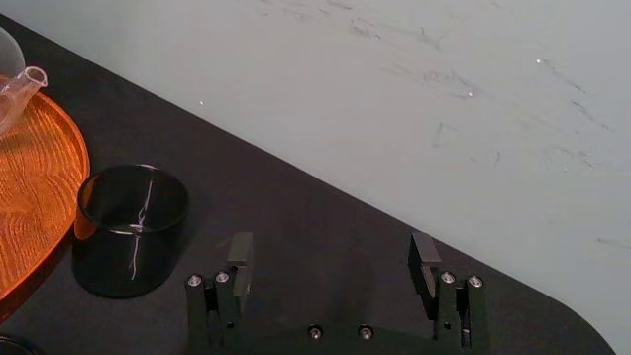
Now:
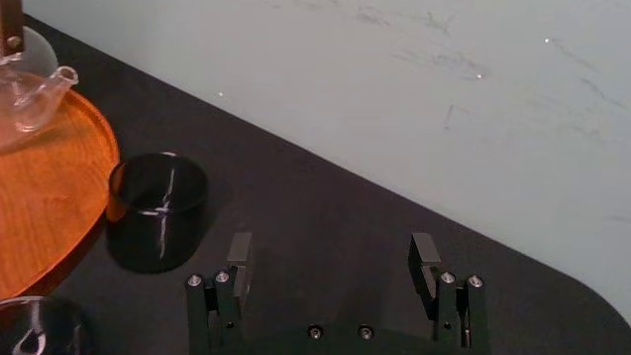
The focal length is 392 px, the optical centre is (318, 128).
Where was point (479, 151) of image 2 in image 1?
[467, 170]
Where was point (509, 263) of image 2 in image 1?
[495, 285]
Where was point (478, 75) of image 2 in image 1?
[469, 93]
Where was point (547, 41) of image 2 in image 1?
[538, 62]
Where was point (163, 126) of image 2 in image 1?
[139, 135]
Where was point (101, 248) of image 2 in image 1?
[66, 270]
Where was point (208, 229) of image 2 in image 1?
[185, 248]
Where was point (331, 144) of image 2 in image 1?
[315, 158]
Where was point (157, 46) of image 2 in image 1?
[136, 49]
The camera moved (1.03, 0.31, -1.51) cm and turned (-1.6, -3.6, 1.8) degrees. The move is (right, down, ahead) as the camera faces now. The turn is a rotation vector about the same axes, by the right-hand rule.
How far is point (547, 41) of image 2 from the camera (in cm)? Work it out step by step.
Same point in image 1: (538, 62)
Lens distortion: small
Corrected for the turn = (538, 62) rotated by (1.6, 3.6, -1.8) degrees = (570, 40)
Parallax in x = 570 - 547 = 23 px
Pixels from centre = 570 - 318 = 252 px
Depth = (focal length * move right - pixels from centre * move ahead) / parallax = (392 * 1.03 - 252 * (-1.51)) / 23 = (403.76 - (-380.52)) / 23 = 784.28 / 23 = 34.1 cm
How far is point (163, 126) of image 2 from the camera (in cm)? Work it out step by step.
Same point in image 1: (139, 135)
Lens distortion: small
Corrected for the turn = (139, 135) rotated by (1.6, 3.6, -1.8) degrees = (168, 129)
Parallax in x = 168 - 163 = 5 px, too small to triangulate
Depth: about 41.8 cm
